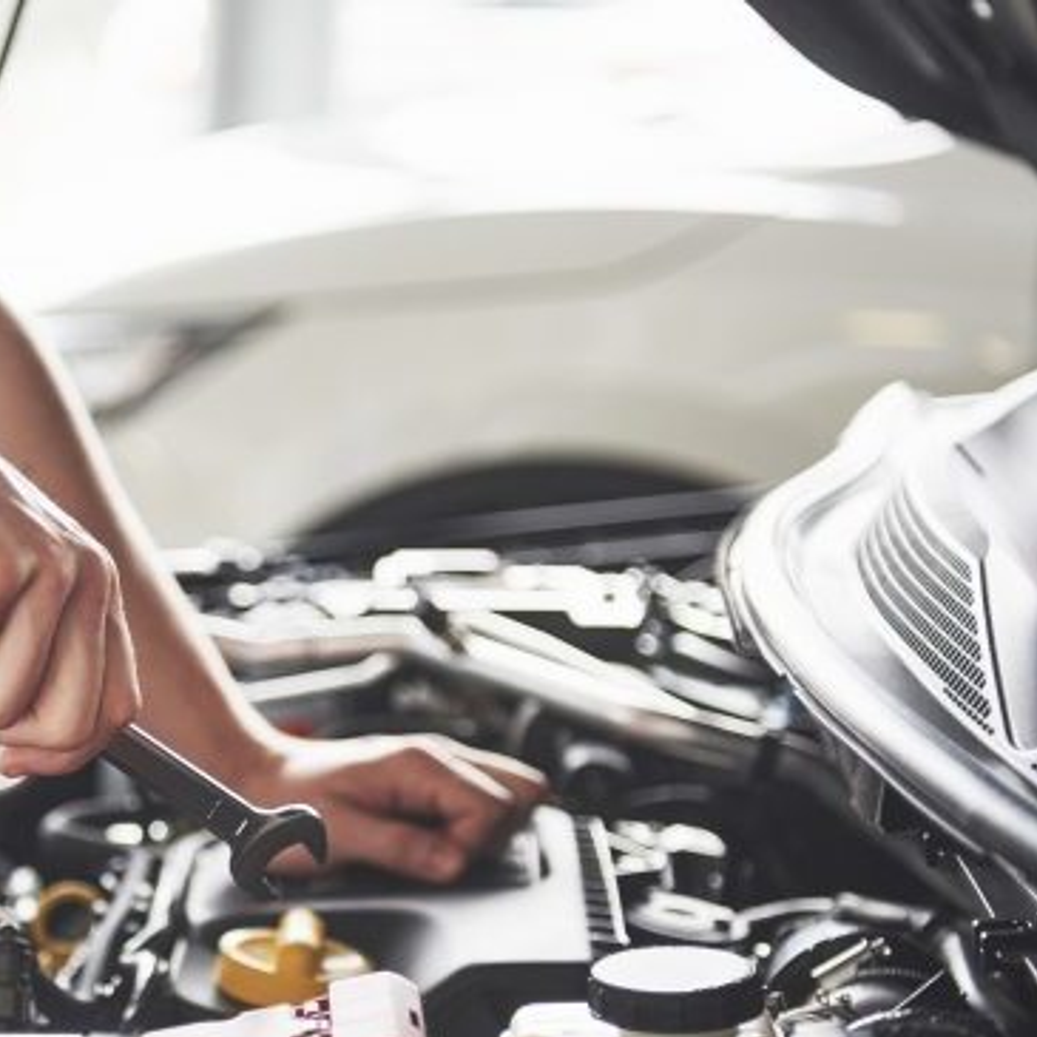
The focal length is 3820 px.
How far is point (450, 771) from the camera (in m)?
1.721
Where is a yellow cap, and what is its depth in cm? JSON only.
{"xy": [285, 961], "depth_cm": 155.2}
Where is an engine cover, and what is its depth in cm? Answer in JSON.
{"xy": [436, 927], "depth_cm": 163.2}
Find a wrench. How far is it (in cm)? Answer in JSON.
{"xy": [171, 779], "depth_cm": 150.1}
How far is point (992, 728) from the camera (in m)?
1.442
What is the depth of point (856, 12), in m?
1.725
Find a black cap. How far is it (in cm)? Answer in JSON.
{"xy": [674, 990], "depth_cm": 140.9}
